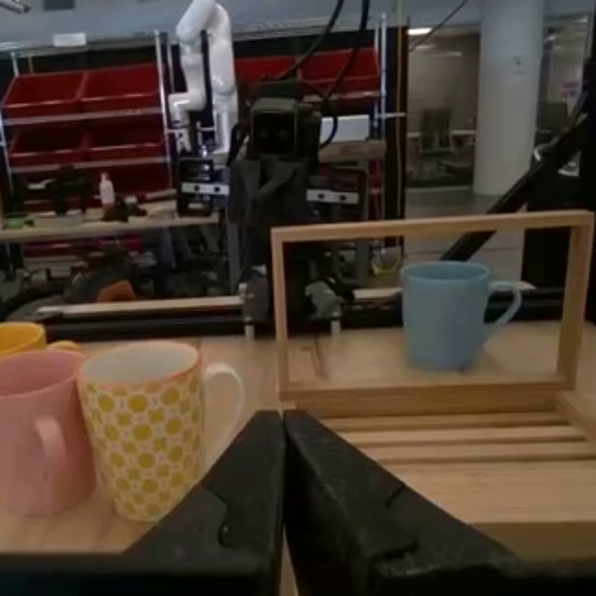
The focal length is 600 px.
**After a 90-degree clockwise rotation of the image, is the yellow-dotted mug at column 163, row 443 positioned above or below the pink mug at column 28, row 426?**
Below.

**Suppose the robot picks up the yellow-dotted mug at column 163, row 443, then the pink mug at column 28, row 426. Which way does its hand move between the picks, left or right?**
Left.

